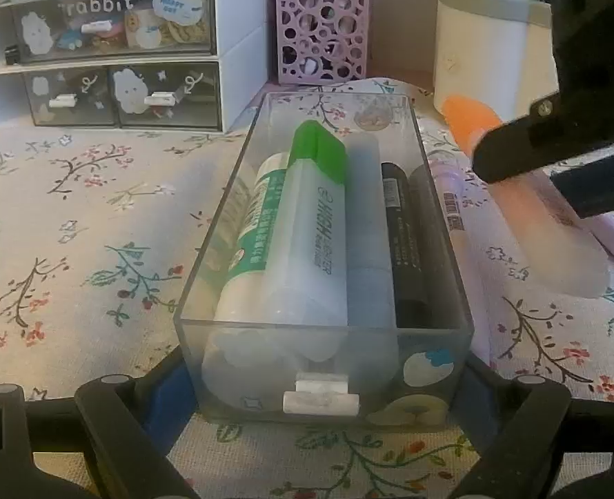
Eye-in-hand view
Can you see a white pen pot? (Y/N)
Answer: Y
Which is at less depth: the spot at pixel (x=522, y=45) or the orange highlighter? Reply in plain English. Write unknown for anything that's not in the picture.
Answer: Comparing the spot at pixel (x=522, y=45) with the orange highlighter, the nearer to the camera is the orange highlighter.
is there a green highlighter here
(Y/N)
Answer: Y
